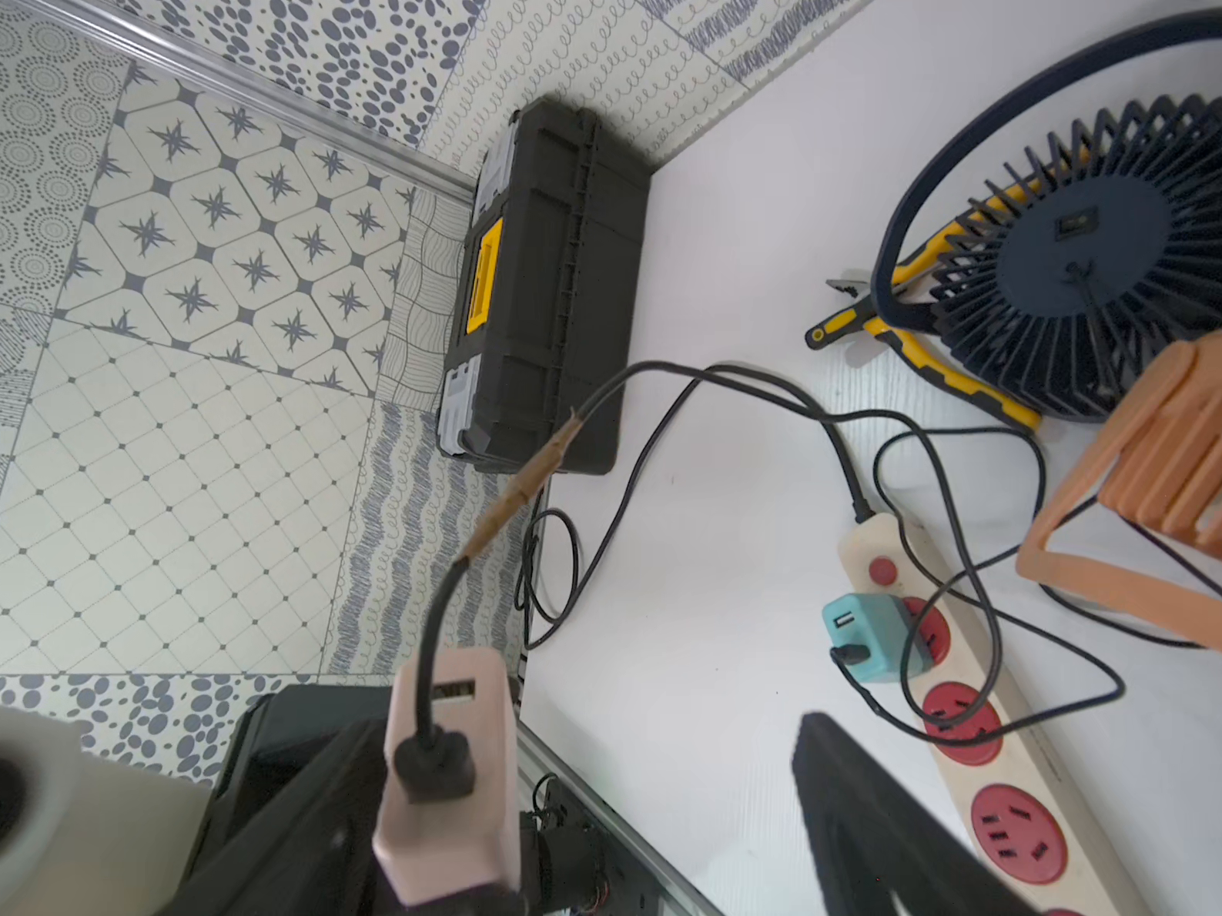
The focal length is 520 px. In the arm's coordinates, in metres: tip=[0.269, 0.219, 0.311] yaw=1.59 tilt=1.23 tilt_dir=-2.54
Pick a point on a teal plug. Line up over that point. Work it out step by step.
Teal plug: pixel (866, 620)
Spot straight below the gripper: (1125, 731)
Error right in the image ≈ -0.068 m
Error up in the image ≈ 0.048 m
Image right, in the arm's axes = (cos(yaw), sin(yaw)) = (cos(1.59), sin(1.59)) = (-0.019, 1.000)
Image up, in the arm's axes = (-sin(yaw), cos(yaw)) = (-1.000, -0.019)
Move = error right × image right + error up × image up = -0.068 × (-0.019, 1.000) + 0.048 × (-1.000, -0.019) = (-0.047, -0.069) m
New position = tip + move = (0.269, 0.219) + (-0.047, -0.069) = (0.222, 0.150) m
Length of the move = √((-0.047)² + (-0.069)²) = 0.083 m
Lined up before the move (within 0.02 m)? 0.083 ≥ 0.02, so no
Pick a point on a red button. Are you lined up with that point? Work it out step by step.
Red button: pixel (882, 569)
Spot straight below the gripper: (1125, 731)
Error right in the image ≈ -0.077 m
Error up in the image ≈ 0.083 m
Image right, in the arm's axes = (cos(yaw), sin(yaw)) = (cos(1.59), sin(1.59)) = (-0.019, 1.000)
Image up, in the arm's axes = (-sin(yaw), cos(yaw)) = (-1.000, -0.019)
Move = error right × image right + error up × image up = -0.077 × (-0.019, 1.000) + 0.083 × (-1.000, -0.019) = (-0.082, -0.079) m
New position = tip + move = (0.269, 0.219) + (-0.082, -0.079) = (0.187, 0.140) m
Length of the move = √((-0.082)² + (-0.079)²) = 0.114 m
Lined up (within 0.02 m)? 0.114 ≥ 0.02, so no
